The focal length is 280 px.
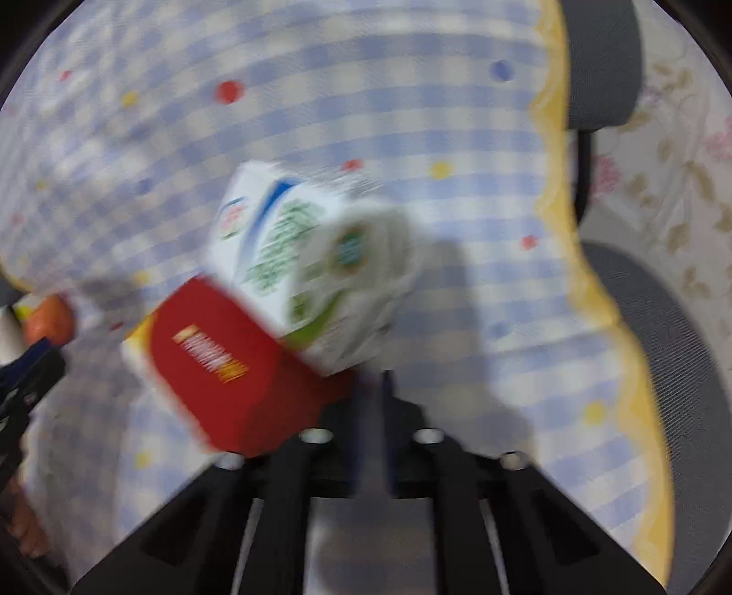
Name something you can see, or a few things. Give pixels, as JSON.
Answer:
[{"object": "carton", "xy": [316, 270]}]

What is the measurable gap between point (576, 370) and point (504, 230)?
10.0 cm

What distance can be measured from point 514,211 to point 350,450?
173 millimetres

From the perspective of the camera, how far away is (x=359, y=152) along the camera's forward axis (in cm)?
14.9

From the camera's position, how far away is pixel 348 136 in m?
0.14

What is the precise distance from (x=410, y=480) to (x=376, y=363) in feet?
0.24

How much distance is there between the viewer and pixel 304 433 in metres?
0.08

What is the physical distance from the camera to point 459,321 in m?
0.14

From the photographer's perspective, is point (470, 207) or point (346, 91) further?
point (470, 207)

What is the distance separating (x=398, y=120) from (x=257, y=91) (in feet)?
0.27

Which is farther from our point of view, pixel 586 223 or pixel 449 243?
pixel 586 223

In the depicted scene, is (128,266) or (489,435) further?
(128,266)

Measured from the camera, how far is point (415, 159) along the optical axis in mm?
153

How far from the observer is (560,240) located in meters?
0.16

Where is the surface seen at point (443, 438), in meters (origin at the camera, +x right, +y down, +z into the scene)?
(0.021, 0.037, 0.074)

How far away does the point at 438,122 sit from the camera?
13.5cm

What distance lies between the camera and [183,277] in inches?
7.40

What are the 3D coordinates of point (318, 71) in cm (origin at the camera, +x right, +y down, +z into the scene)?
(-2.7, -12.9, 10.9)
